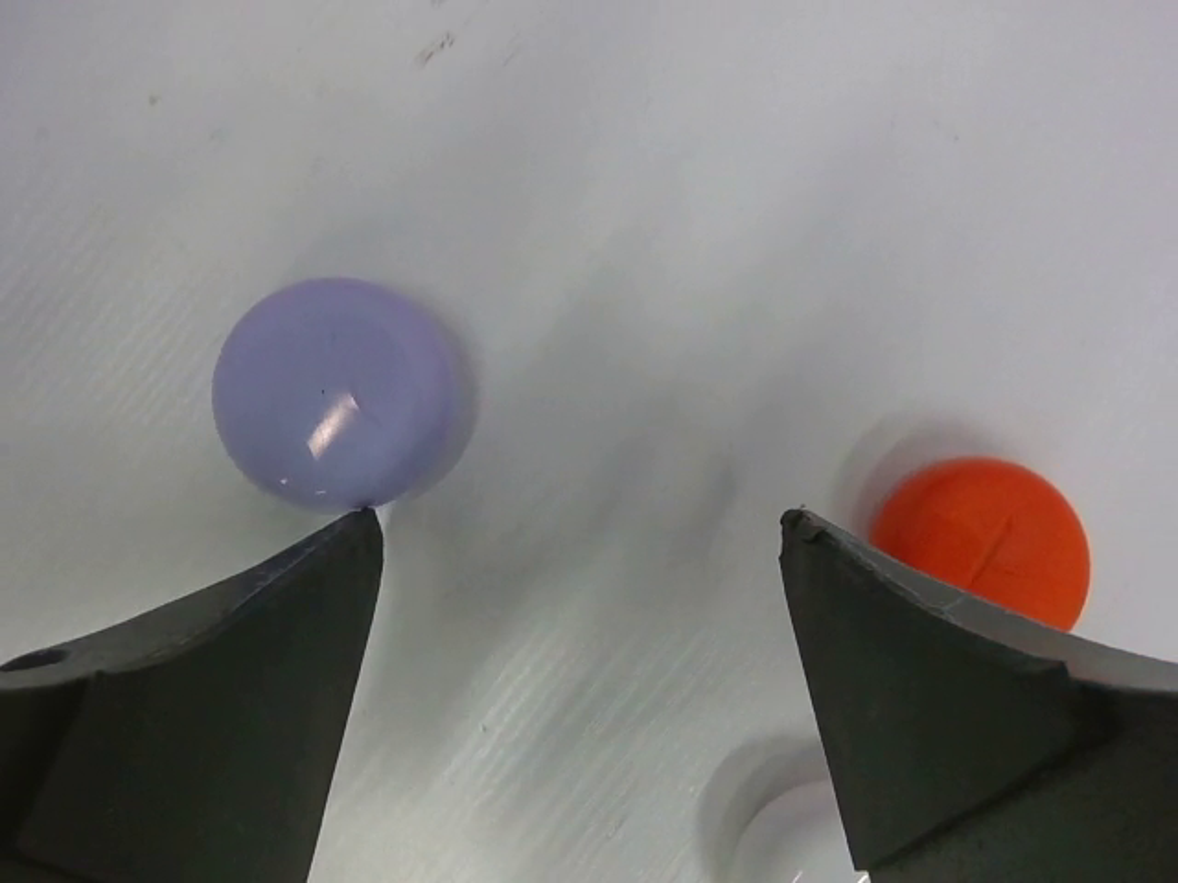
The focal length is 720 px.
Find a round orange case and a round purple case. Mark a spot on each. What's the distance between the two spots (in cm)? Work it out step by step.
Round orange case: pixel (980, 538), depth ~ 15.4 cm
Round purple case: pixel (337, 390), depth ~ 16.0 cm
Offset in the image plane ~ 14.4 cm
Depth offset = 16.0 - 15.4 = 0.6 cm
Total distance = sqrt(offset in the image plane**2 + depth offset**2) = sqrt(14.4**2 + 0.6**2) = 14.4 cm
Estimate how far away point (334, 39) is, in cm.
16.2
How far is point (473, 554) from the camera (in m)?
0.163
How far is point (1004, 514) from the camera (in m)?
0.154
